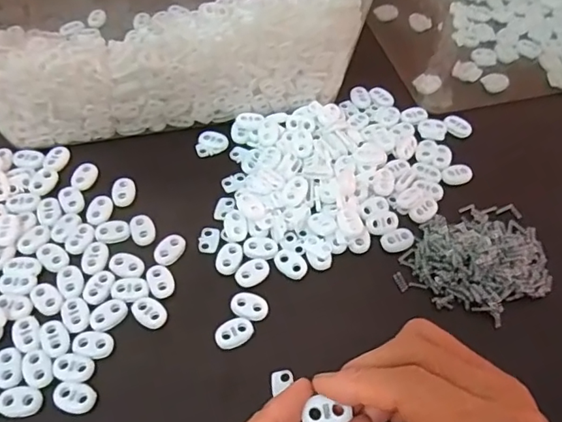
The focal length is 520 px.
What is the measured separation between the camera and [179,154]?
389 mm

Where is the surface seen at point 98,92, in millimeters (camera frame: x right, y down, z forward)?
(-124, -80, 356)

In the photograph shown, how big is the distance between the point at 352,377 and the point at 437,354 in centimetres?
3.8

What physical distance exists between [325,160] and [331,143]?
1.9 centimetres

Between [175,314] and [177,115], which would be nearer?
[175,314]

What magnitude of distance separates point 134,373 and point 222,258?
0.09 metres

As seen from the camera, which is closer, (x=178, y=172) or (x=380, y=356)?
(x=380, y=356)

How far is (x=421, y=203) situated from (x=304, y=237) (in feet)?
0.28

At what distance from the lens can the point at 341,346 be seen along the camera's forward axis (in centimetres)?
30.9

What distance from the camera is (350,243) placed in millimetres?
344

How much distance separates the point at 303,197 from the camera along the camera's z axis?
355mm

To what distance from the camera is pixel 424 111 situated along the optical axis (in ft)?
1.38

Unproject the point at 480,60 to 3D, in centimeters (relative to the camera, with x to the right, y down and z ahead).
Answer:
(17.5, -13.3, 46.2)

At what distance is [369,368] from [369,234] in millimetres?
137

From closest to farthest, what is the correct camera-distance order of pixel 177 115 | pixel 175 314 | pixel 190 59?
pixel 175 314, pixel 190 59, pixel 177 115

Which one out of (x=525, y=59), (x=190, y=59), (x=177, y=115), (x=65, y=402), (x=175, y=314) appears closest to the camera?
(x=65, y=402)

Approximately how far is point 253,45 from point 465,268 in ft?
0.65

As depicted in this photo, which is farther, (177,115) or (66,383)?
(177,115)

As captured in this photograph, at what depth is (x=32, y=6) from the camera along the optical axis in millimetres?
423

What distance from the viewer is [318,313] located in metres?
0.32

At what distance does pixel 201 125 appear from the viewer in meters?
0.41

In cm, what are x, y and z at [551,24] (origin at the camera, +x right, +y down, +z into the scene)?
(25.5, -17.6, 49.5)

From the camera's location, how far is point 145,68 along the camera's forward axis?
0.34 meters
